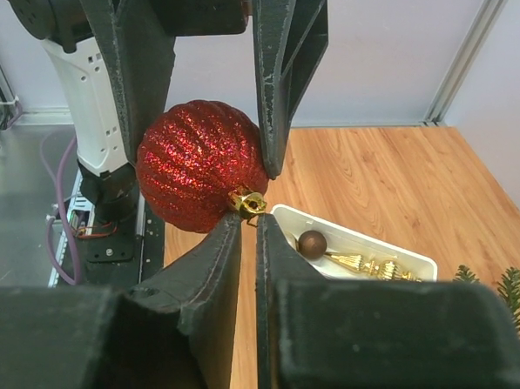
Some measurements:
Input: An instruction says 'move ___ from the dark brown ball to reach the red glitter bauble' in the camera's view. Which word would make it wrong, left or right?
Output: right
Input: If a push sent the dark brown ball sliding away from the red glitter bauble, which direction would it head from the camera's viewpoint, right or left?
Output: right
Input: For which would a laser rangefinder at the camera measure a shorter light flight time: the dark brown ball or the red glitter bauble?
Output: the red glitter bauble
